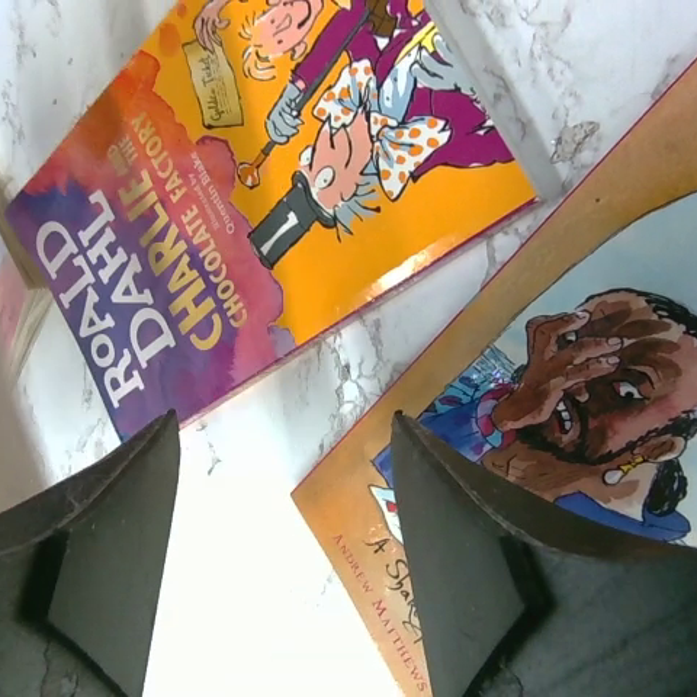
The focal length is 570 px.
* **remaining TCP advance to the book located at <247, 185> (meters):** 0.089
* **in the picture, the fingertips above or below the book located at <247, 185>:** below
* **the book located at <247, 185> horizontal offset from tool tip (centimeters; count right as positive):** -1.3
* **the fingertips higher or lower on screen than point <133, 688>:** higher
